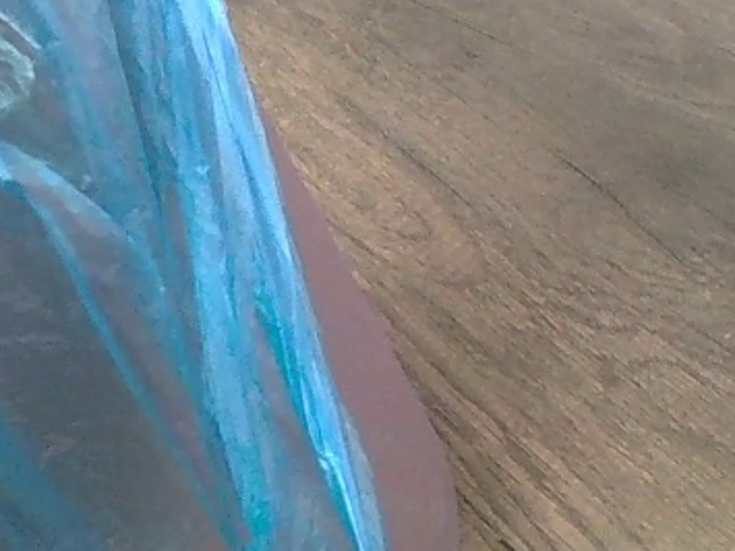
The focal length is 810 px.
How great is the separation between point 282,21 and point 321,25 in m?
0.027

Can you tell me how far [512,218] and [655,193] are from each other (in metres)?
0.062

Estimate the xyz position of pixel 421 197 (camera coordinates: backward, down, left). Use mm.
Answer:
(-385, -36, -25)

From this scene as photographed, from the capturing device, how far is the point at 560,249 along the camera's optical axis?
349mm

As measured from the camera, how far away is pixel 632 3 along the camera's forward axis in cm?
40.2

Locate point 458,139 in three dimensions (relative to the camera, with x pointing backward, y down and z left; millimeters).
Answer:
(-394, -65, -44)

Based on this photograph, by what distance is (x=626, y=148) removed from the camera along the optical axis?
364 mm

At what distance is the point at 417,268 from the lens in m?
0.366

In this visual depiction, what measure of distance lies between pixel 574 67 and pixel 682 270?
0.121 metres

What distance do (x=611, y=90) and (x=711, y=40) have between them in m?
0.050

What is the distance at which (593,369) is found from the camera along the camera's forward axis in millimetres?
319

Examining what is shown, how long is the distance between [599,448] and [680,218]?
0.346ft

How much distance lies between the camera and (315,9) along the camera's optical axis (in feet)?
1.542

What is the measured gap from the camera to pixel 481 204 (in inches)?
14.68

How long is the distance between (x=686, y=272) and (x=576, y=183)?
6.5cm

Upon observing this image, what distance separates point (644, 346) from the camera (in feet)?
1.040

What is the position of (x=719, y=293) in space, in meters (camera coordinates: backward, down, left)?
(-0.318, 0.007, -0.139)

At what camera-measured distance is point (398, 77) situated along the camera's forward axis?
42.6 centimetres
